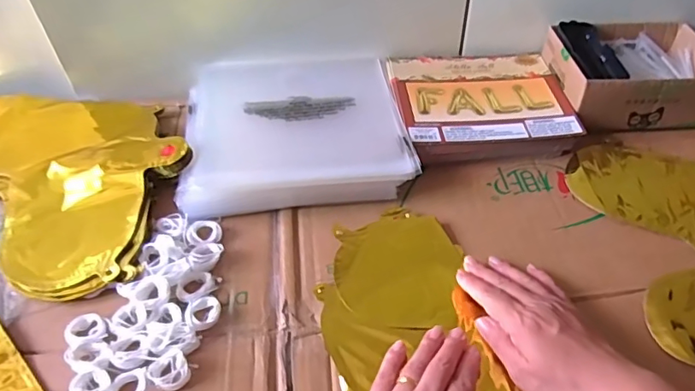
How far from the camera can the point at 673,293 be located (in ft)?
1.461

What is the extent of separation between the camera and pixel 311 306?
17.92 inches

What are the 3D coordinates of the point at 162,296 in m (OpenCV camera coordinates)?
(-0.149, 0.083, 0.455)

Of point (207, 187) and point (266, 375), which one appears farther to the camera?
point (207, 187)

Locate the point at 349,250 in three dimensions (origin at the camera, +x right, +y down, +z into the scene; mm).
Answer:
(3, 50, 484)

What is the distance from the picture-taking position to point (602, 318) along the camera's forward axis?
438 mm

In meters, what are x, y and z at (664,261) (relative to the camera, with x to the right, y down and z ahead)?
(0.296, 0.062, 0.467)

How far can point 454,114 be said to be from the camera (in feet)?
1.923

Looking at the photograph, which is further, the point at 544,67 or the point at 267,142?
the point at 544,67

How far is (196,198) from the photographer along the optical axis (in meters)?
0.509

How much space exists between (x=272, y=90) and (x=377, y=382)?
0.364 meters

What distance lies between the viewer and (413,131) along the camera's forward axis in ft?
1.852

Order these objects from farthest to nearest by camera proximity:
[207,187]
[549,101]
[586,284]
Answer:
[549,101], [207,187], [586,284]

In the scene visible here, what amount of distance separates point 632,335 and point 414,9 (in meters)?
0.510

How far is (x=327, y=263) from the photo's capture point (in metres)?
0.488

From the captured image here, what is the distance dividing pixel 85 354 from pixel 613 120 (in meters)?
0.570

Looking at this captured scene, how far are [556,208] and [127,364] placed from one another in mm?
406

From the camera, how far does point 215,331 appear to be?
438 mm

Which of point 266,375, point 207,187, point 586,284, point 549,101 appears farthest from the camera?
point 549,101

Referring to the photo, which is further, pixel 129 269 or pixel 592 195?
pixel 592 195

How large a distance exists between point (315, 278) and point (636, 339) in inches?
11.00

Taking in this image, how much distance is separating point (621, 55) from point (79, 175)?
636mm

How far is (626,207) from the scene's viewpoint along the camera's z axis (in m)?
0.519
